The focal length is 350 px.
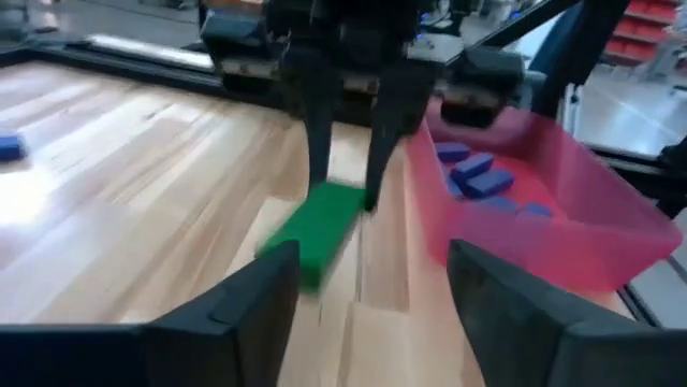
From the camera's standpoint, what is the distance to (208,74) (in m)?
0.525

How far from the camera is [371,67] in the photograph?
19.8 centimetres

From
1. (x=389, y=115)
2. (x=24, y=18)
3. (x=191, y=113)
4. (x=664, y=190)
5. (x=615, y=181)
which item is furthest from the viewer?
(x=24, y=18)

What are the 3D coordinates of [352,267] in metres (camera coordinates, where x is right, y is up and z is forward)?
(0.005, -0.055, 0.270)

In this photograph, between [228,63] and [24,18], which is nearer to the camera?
[228,63]

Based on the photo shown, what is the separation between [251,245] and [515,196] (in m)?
0.304

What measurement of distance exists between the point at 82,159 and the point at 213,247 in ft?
0.582

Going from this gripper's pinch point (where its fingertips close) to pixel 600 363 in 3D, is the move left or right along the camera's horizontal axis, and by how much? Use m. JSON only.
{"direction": "right", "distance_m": 0.028}

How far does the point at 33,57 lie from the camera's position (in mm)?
492

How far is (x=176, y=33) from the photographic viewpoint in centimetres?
360.2

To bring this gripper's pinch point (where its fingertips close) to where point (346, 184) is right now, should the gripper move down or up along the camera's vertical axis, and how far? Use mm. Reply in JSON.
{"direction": "up", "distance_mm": 25}

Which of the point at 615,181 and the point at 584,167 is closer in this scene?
the point at 615,181

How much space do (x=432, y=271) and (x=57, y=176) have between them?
33.0cm

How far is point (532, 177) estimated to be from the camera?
1.464 feet

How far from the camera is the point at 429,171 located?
1.018 feet

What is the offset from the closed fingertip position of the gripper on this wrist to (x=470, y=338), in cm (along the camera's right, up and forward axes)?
(2.3, -1.9, -1.8)

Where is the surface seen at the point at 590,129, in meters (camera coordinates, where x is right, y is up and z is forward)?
(2.328, 0.634, 3.270)

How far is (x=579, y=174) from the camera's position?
1.236ft

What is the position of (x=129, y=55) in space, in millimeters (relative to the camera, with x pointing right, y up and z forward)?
(-335, 218, 533)

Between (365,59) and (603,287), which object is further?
(603,287)

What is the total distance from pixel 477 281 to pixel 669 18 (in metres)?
6.265

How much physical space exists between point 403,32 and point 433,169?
135 mm

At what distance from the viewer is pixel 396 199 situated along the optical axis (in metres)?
0.359

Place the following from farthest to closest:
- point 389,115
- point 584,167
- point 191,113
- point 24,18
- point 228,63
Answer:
point 24,18 → point 191,113 → point 584,167 → point 228,63 → point 389,115

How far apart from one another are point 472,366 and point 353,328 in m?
0.078

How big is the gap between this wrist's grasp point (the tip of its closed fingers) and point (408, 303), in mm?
156

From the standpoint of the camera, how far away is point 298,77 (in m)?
0.187
